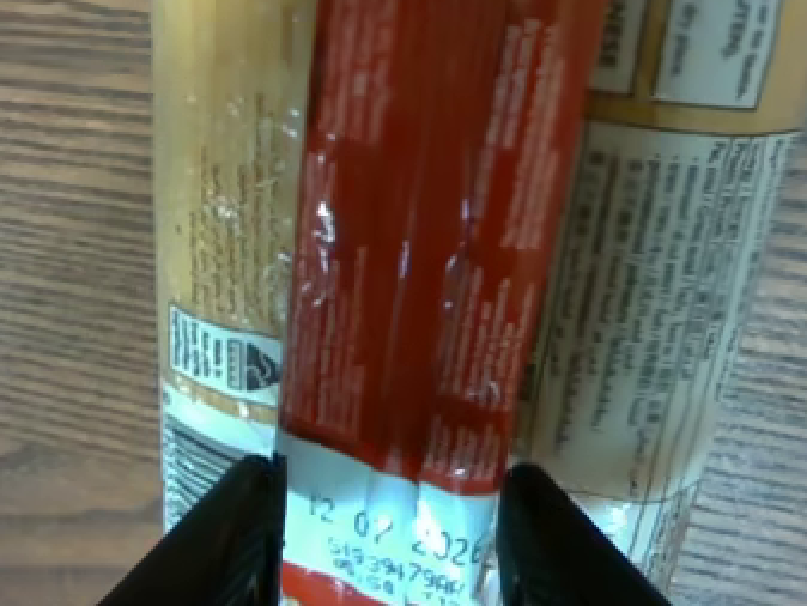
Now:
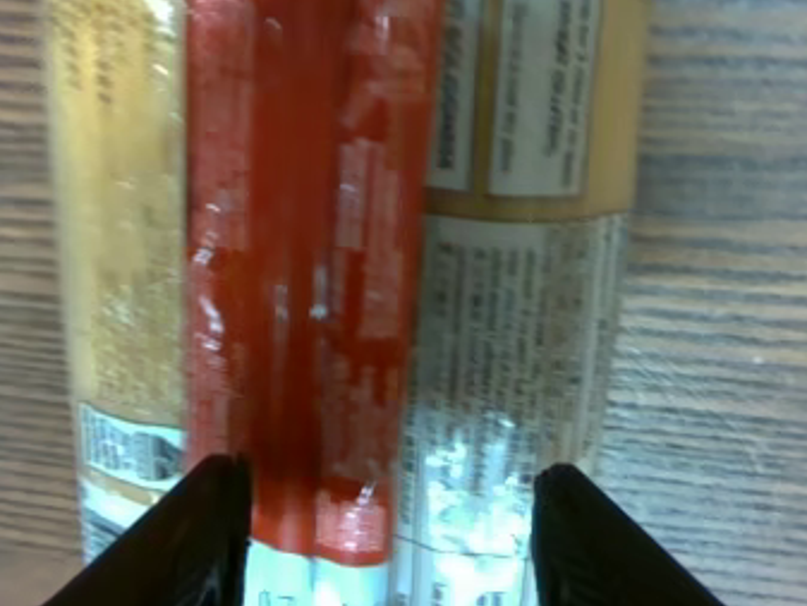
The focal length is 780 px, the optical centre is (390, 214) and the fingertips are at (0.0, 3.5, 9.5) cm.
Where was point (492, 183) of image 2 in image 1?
[659, 86]
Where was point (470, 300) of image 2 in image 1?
[617, 217]
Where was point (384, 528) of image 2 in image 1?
[498, 456]
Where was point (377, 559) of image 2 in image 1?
[487, 489]
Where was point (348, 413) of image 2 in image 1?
[475, 330]
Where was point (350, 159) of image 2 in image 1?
[515, 41]
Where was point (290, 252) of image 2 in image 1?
[429, 147]
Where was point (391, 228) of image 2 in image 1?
[550, 124]
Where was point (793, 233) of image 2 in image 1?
out of view
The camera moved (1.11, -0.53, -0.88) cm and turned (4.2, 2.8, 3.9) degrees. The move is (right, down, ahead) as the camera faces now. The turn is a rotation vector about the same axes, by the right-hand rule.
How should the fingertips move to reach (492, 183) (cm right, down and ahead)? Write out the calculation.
In image 1: (659, 86)
Lens distortion: small
Corrected for the turn = (659, 86) rotated by (-4.2, -2.8, -3.9) degrees = (607, 129)
Disparity in x = 607 - 492 = 115 px
Pixels from centre = 607 - 390 = 217 px
Depth = (focal length × move right - pixels from centre × move ahead) / disparity = (780 × 1.11 - 217 × (-0.88)) / 115 = (865.8 - (-190.96)) / 115 = 1056.76 / 115 = 9.2 cm
Right of the camera = (x - centre x) × depth / focal length = (492 - 390) × 9.2 / 780 = 1.2 cm
Down from the camera = (y - centre y) × depth / focal length = (183 - 214) × 9.2 / 780 = -0.4 cm
Offset = (right, down, depth) - fingertips = (1.2, -0.4, 9.2) - (0.0, 3.5, 9.5) = (1.2, -3.9, -0.3) cm
Between the fingers? no
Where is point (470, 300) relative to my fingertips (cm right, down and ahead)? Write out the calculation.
In image 1: (617, 217)
Lens distortion: small
Corrected for the turn = (617, 217) rotated by (-4.2, -2.8, -3.9) degrees = (578, 260)
Disparity in x = 578 - 470 = 108 px
Pixels from centre = 578 - 390 = 188 px
Depth = (focal length × move right - pixels from centre × move ahead) / disparity = (780 × 1.11 - 188 × (-0.88)) / 108 = (865.8 - (-165.44)) / 108 = 1031.24 / 108 = 9.5 cm
Right of the camera = (x - centre x) × depth / focal length = (470 - 390) × 9.5 / 780 = 1.0 cm
Down from the camera = (y - centre y) × depth / focal length = (300 - 214) × 9.5 / 780 = 1.0 cm
Offset = (right, down, depth) - fingertips = (1.0, 1.0, 9.5) - (0.0, 3.5, 9.5) = (1.0, -2.5, 0.0) cm
Between the fingers? no
